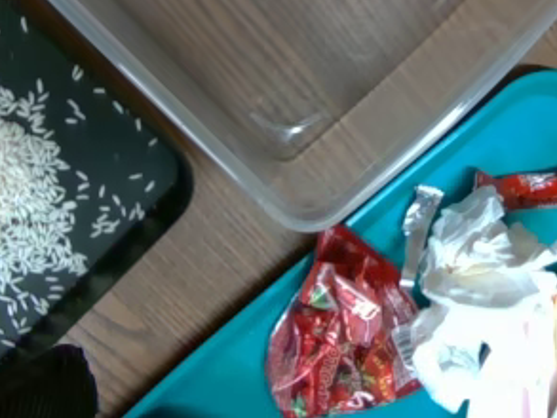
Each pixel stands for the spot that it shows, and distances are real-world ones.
the spot at (379,59) to the spot at (143,339) dist: 20 centimeters
depth reading for the spot at (379,59): 34 centimeters
sensor-to-spot at (143,339) distance: 37 centimeters
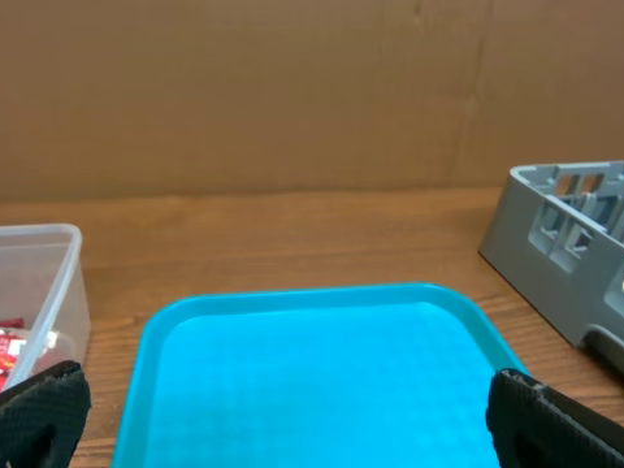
the spot at (416,445) to the spot at (373,429) dist: 3 centimeters
depth reading for the spot at (194,246): 49 centimeters
sensor-to-spot at (416,445) distance: 29 centimeters
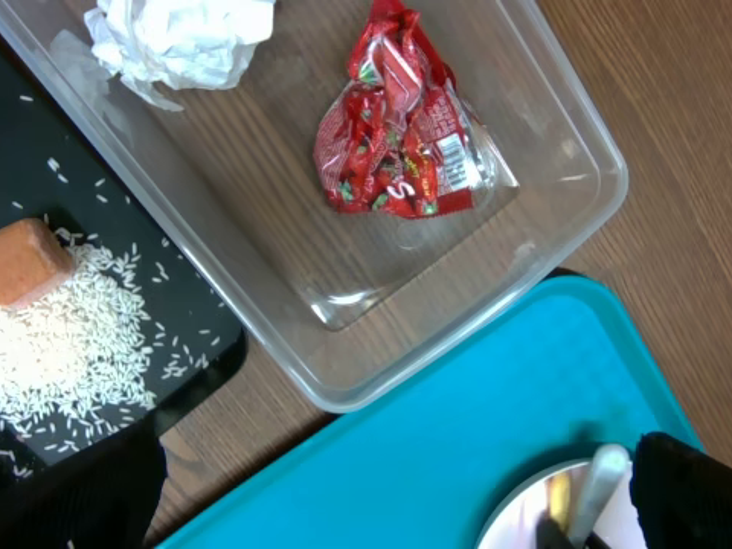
the spot at (529,453) to the spot at (192,195) dist: 28 centimeters
depth reading for the spot at (382,424): 33 centimeters
sensor-to-spot at (529,453) distance: 35 centimeters
